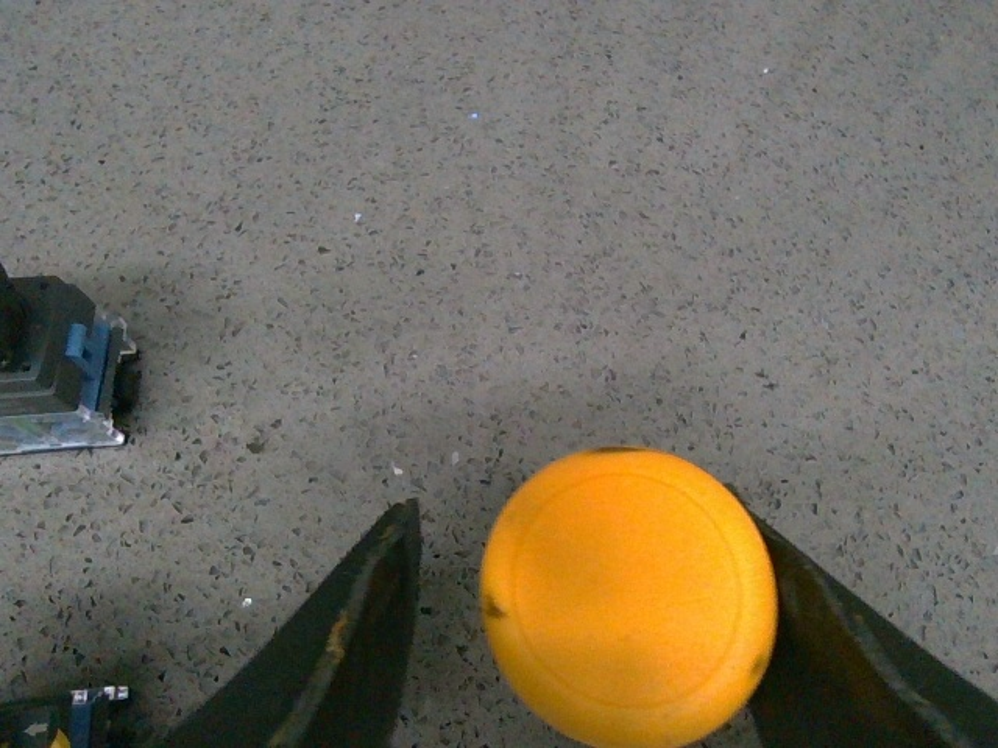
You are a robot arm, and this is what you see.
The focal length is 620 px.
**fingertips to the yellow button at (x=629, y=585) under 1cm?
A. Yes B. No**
B

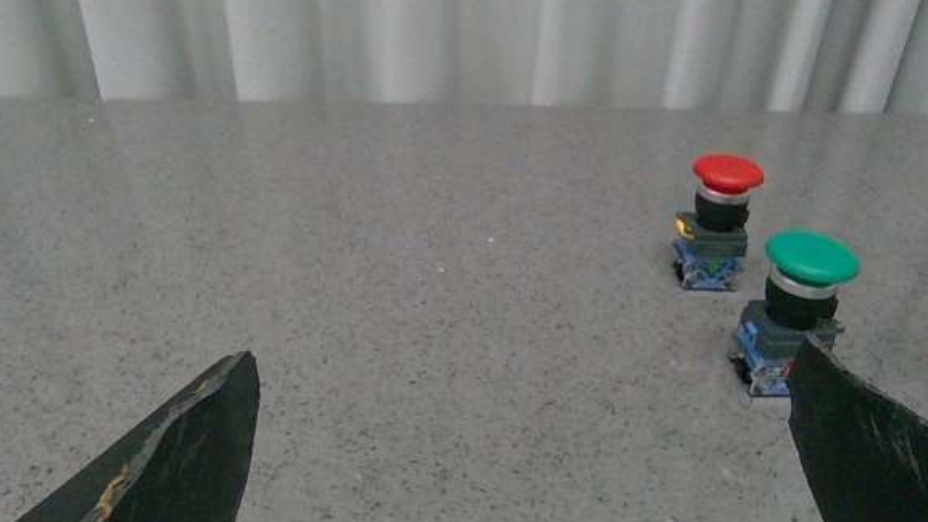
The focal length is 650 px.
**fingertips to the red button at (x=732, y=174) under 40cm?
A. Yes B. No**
A

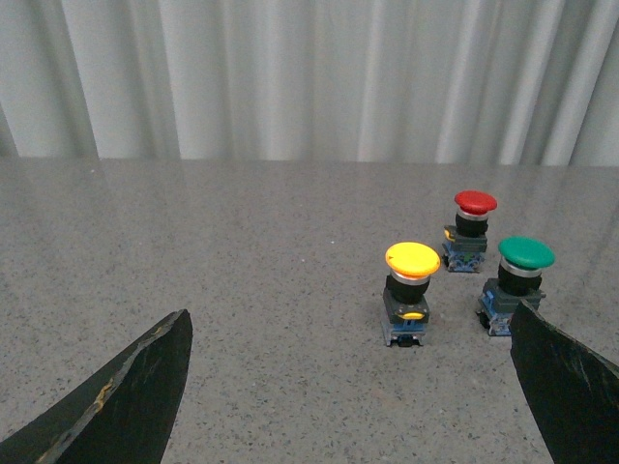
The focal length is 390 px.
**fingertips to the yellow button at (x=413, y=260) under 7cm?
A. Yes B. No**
B

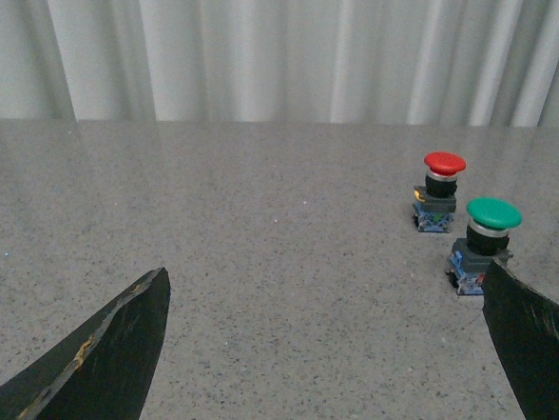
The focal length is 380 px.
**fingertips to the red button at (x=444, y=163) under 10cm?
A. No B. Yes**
A

